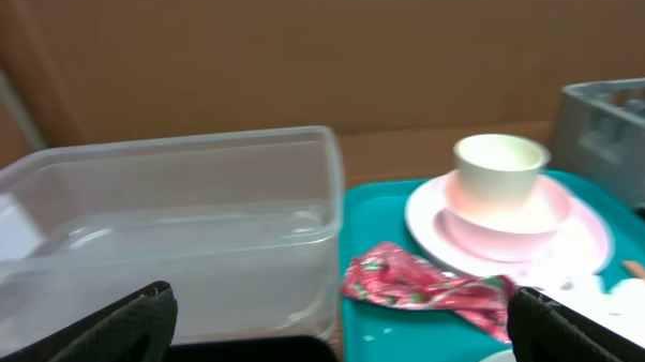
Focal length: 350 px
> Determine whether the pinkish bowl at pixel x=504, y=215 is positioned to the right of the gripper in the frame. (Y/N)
Y
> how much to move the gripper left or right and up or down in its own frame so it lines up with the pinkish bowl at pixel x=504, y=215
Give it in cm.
Move the gripper 14.5 centimetres right and 9.7 centimetres down.
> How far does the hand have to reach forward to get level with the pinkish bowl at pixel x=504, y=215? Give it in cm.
19.6 centimetres ahead.
